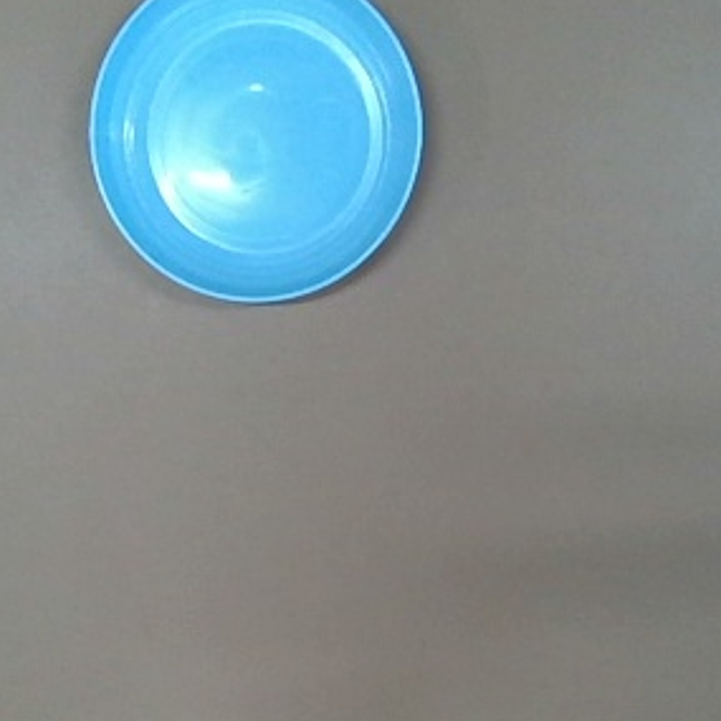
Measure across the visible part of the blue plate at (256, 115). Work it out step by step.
Real size ≈ 19.8 cm
Edge pixels: (92, 130), (421, 130)
Size in pixels = 421 − 92 = 329 px
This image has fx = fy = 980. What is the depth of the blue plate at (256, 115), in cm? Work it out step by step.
Distance = focal length × real size ÷ size in pixels = 980 × 19.8 ÷ 329 = 59.0 cm
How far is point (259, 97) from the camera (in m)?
0.601
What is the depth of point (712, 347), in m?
0.620
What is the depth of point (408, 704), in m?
0.670
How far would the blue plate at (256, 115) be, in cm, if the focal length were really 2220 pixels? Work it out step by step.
Distance = focal length × real size ÷ size in pixels = 2220 × 19.8 ÷ 329 = 133.6 cm
